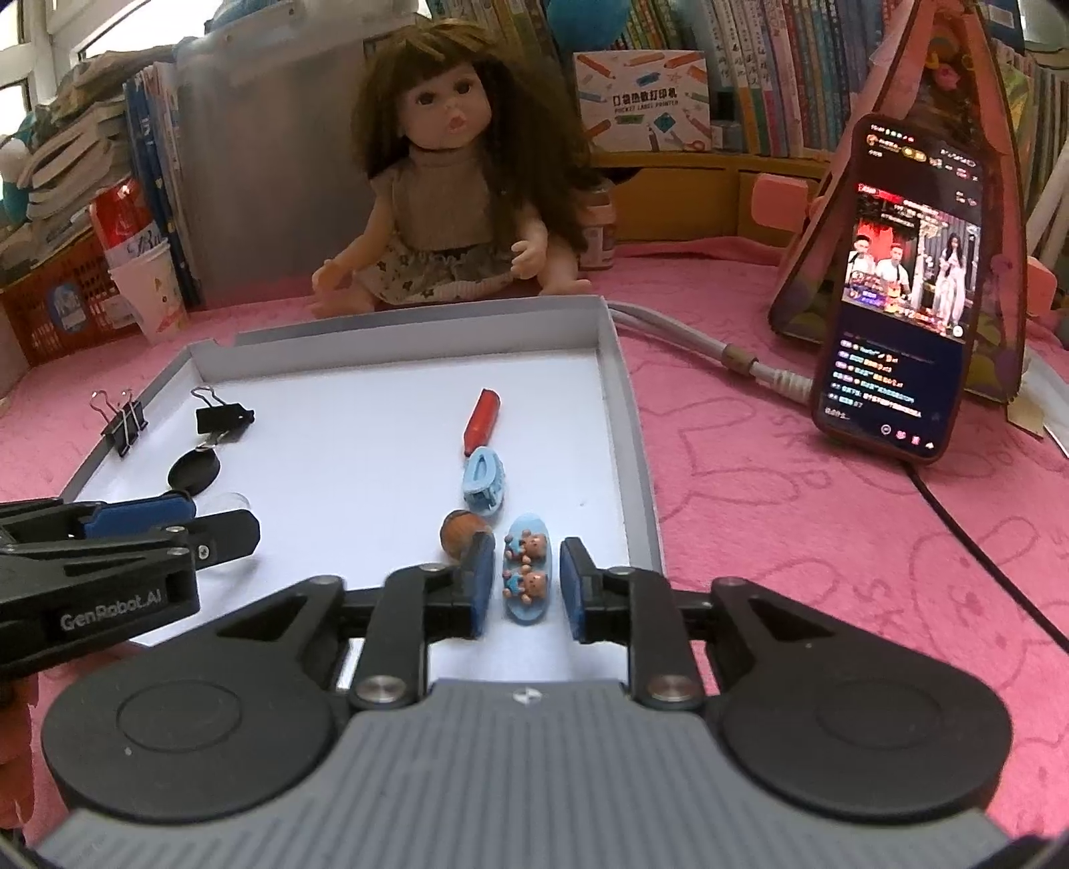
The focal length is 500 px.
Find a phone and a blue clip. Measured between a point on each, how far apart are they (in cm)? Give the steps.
Phone: pixel (888, 384), depth ≈ 19.3 cm
Blue clip: pixel (484, 472), depth ≈ 21.3 cm
Difference across the image ≈ 19.6 cm
Depth difference = 21.3 - 19.3 = 2.0 cm
Total distance = sqrt(difference across the image^2 + depth difference^2) = sqrt(19.6^2 + 2.0^2) = 19.7 cm
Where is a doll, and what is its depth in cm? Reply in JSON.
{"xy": [473, 149], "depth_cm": 32.7}
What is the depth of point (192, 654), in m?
0.054
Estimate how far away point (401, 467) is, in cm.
23.4
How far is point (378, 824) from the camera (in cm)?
3.4
